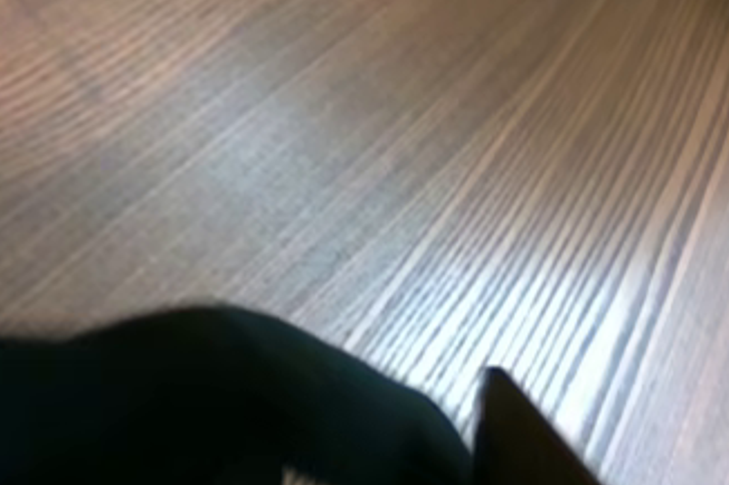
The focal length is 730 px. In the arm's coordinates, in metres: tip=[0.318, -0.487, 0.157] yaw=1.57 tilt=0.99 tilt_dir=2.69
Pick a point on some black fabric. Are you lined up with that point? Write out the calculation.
Black fabric: at (115, 434)
Going straight down, the gripper lands at: (101, 419)
Offset right in the picture ≈ 0.005 m
Offset up in the picture ≈ -0.004 m
Picture right, in the arm's axes = (cos(yaw), sin(yaw)) = (cos(1.57), sin(1.57)) = (0.001, 1.000)
Picture up, in the arm's axes = (-sin(yaw), cos(yaw)) = (-1.000, 0.001)
Move = offset right × picture right + offset up × picture up = 0.005 × (0.001, 1.000) + (-0.004) × (-1.000, 0.001) = (0.004, 0.005) m
New position = tip + move = (0.318, -0.487) + (0.004, 0.005) = (0.322, -0.482) m
Length of the move = √(0.004² + 0.005²) = 0.006 m
Lined up (within 0.02 m)? 0.006 < 0.02, so yes
